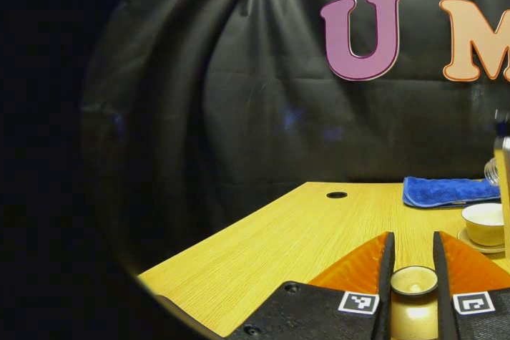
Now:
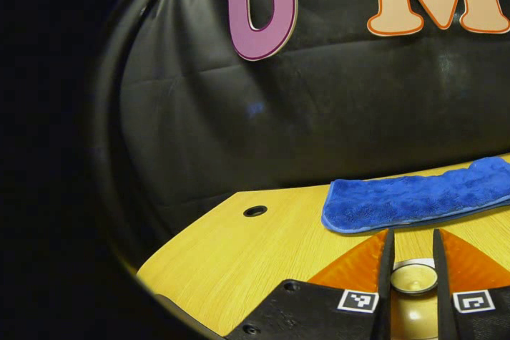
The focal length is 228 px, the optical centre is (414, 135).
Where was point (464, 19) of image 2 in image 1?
[507, 72]
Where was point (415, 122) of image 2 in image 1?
[465, 143]
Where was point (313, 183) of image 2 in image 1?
[379, 181]
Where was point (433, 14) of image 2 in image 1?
[487, 67]
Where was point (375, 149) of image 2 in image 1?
[433, 160]
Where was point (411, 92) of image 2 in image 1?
[465, 122]
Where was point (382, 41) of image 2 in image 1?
[450, 83]
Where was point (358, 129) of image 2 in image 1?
[423, 144]
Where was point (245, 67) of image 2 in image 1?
[338, 83]
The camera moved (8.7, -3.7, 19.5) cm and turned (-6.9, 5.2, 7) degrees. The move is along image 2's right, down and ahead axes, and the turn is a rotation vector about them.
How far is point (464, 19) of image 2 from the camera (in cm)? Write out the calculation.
Match in image 1: (507, 72)
Lens distortion: too large to triangulate
Estimated depth ~ 45.1 cm
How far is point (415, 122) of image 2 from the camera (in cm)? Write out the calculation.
Match in image 1: (465, 143)
Lens distortion: small
With the camera's turn undone = (465, 143) rotated by (6.9, -5.2, -7) degrees = (443, 111)
Parallax in x = 443 - 415 = 28 px
Pixels from centre = 443 - 414 = 29 px
Depth = (focal length * move right - pixels from centre * move ahead) / parallax = (228 * 8.7 - 29 * 19.5) / 28 = (1983.6 - 565.5) / 28 = 1418.1 / 28 = 50.6 cm
